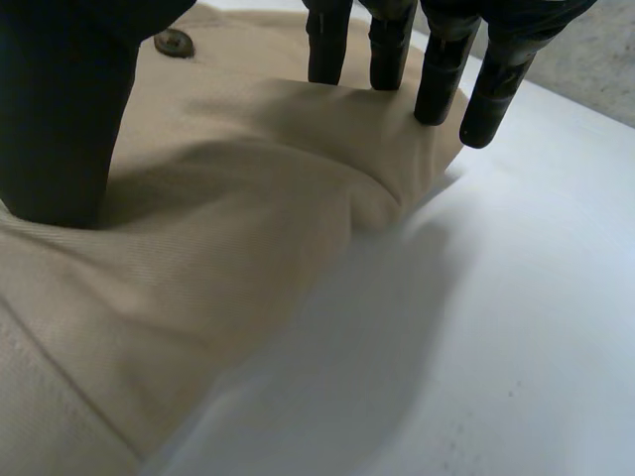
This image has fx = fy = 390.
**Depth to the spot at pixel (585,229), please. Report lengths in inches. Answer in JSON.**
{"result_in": 13.6}

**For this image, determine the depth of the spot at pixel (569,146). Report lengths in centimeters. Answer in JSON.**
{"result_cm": 43.0}

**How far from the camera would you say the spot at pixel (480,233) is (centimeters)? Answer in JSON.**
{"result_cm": 32.8}

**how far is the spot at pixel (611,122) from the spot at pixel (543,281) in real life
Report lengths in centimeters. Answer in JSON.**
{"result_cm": 31.9}

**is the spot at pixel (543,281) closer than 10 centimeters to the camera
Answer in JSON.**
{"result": false}

